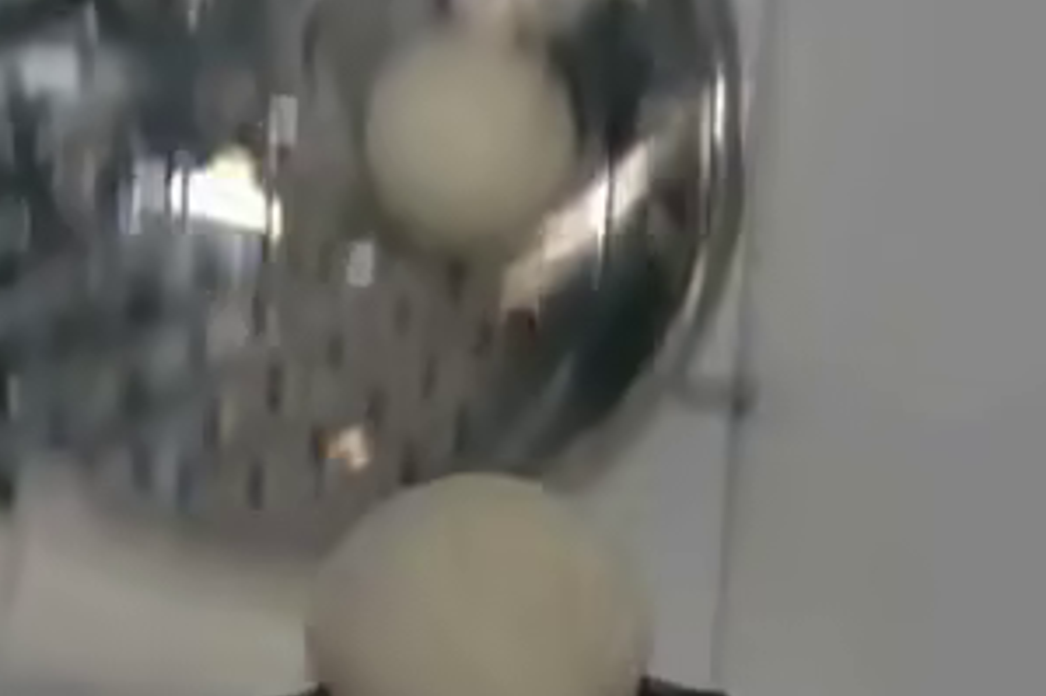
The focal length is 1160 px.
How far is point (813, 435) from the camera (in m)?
0.593
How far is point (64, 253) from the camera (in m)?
0.347
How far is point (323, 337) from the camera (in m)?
0.381
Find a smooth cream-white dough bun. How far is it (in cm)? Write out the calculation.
Pixel: (474, 134)
Opposite edges: (470, 29), (470, 253)
Size in pixels = 253 − 29 = 224 px
True size ≈ 7.4 cm
Depth = focal length × true size ÷ size in pixels = 1160 × 7.4 ÷ 224 = 38.3 cm
